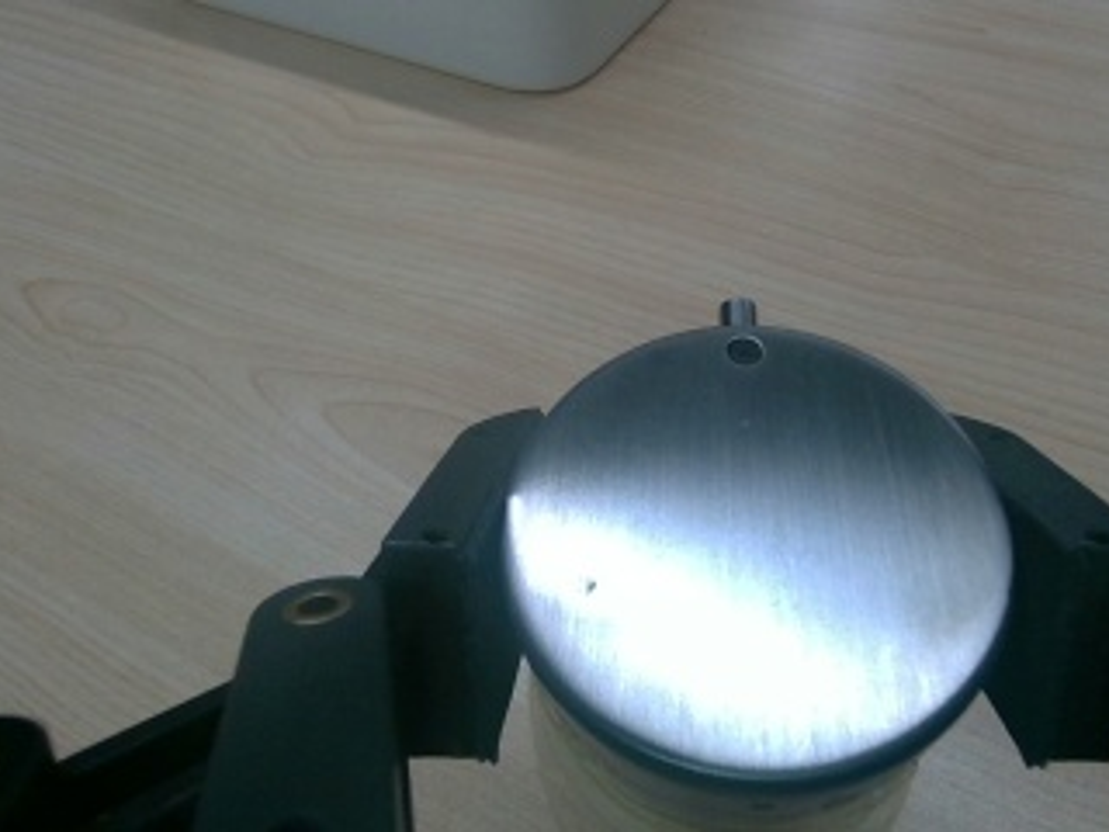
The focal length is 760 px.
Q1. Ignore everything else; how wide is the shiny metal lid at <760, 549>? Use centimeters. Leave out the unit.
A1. 4

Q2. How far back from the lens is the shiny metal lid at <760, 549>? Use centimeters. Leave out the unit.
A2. 6

